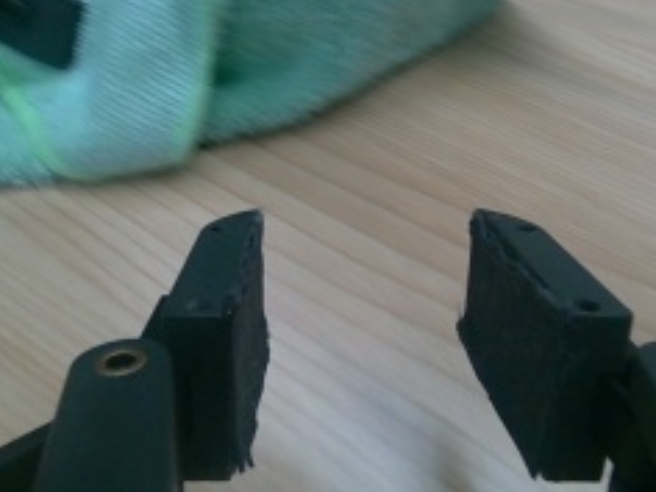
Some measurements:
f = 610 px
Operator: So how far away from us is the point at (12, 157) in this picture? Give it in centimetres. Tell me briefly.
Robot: In this image, the depth of the point at (12, 157) is roughly 18.1 cm.
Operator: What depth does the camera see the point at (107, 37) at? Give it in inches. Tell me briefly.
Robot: The distance between the lens and the point at (107, 37) is 6.7 in.
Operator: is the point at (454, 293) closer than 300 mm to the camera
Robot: yep
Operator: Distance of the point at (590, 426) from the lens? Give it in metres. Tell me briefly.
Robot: From where the picture was taken, the point at (590, 426) is about 0.077 m away.
